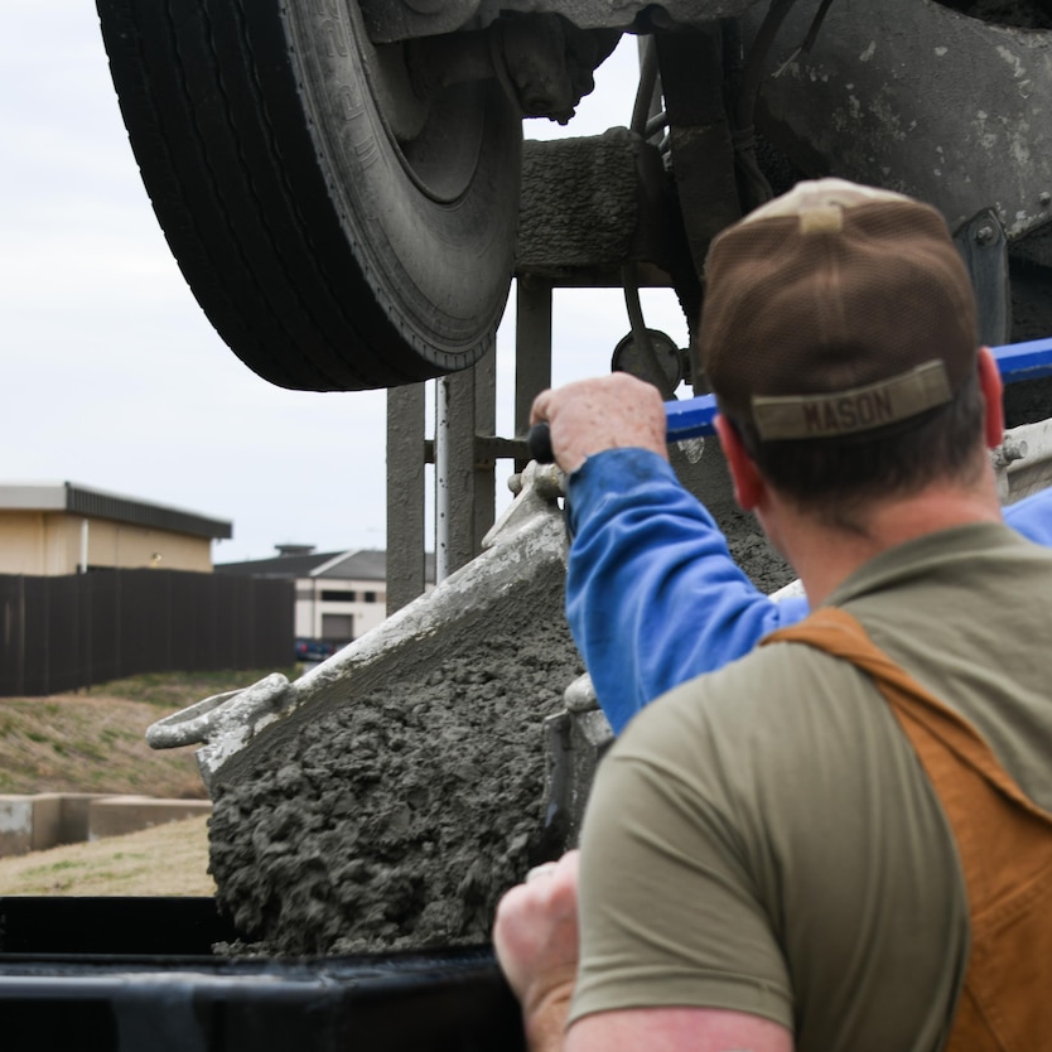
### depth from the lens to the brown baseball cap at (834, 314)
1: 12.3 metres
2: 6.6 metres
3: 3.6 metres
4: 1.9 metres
4

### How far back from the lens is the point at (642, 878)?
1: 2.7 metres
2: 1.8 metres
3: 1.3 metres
2

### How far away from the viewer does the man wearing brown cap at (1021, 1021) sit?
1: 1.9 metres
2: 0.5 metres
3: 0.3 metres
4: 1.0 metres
1

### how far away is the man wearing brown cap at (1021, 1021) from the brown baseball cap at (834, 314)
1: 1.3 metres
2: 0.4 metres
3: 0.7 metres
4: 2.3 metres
2

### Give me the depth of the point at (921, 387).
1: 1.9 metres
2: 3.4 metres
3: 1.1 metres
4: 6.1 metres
1

